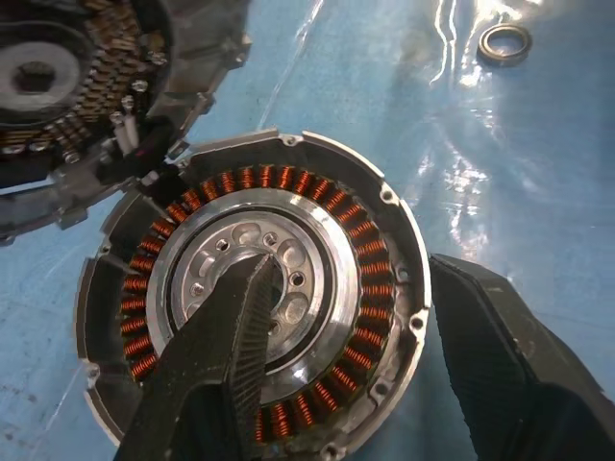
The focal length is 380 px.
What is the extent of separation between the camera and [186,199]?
0.120m

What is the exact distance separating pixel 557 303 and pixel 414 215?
50 mm

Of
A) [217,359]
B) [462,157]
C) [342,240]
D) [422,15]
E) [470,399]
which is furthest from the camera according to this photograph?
[422,15]

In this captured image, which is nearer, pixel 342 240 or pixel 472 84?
pixel 342 240

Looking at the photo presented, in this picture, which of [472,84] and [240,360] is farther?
[472,84]

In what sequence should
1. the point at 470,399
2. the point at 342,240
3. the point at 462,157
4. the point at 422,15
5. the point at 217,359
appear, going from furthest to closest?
the point at 422,15
the point at 462,157
the point at 342,240
the point at 470,399
the point at 217,359

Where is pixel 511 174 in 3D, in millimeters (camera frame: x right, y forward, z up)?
(71, 131, 21)

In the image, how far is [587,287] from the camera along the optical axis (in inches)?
4.42

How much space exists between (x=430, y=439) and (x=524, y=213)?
0.254ft

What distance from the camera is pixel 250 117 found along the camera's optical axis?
0.162m

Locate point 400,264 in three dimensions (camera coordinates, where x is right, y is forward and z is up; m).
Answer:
(0.026, 0.108, -0.009)

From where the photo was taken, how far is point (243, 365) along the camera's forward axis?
0.068 meters

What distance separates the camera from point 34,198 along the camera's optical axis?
0.084 metres

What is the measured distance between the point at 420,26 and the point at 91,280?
0.547ft

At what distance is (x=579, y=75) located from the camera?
0.475 feet

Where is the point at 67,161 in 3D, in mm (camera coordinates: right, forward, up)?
(-56, 86, 17)

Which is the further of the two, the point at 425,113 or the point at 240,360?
the point at 425,113

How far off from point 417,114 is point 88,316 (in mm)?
134

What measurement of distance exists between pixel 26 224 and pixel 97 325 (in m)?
0.039

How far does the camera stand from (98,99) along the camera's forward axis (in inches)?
3.21

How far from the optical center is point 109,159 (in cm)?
9.0

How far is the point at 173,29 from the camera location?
74 mm

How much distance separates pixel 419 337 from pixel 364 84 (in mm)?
111
